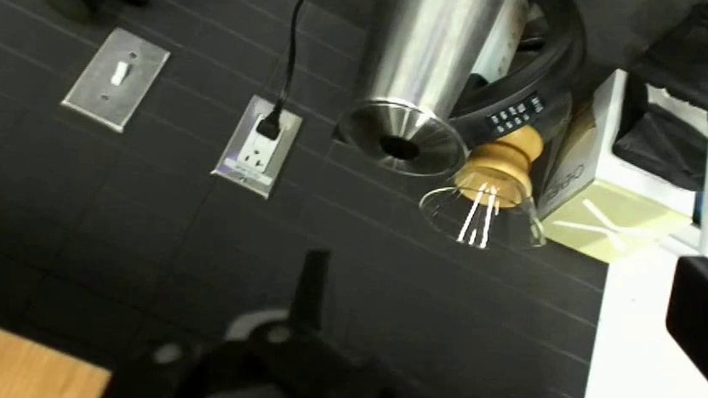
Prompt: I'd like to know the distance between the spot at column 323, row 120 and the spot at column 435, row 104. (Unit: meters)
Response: 0.268 m

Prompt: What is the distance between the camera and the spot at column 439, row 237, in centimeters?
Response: 76.8 cm

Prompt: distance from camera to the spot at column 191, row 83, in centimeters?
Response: 73.2 cm

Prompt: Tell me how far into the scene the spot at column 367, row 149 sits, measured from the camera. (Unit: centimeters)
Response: 58.8 cm

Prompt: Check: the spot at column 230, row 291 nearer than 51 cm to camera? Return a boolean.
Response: false

